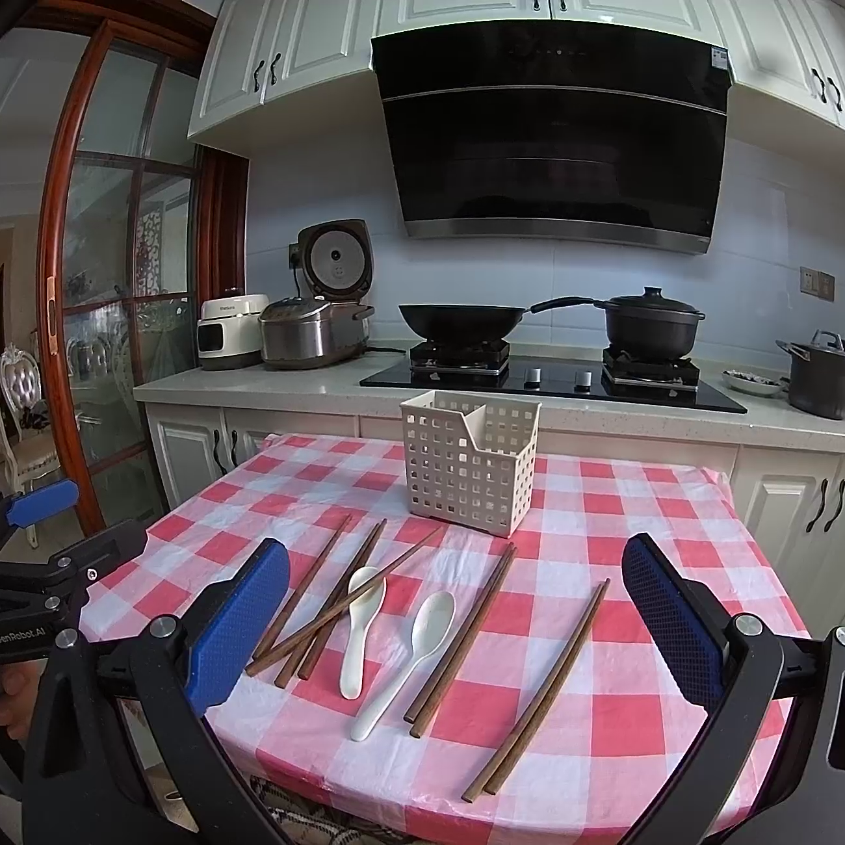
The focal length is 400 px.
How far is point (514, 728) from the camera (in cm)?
22.1
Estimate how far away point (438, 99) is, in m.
0.768
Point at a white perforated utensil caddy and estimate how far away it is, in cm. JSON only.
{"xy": [470, 447], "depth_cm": 44.0}
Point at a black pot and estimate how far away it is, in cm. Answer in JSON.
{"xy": [650, 327], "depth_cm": 77.1}
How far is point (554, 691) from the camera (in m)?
0.249
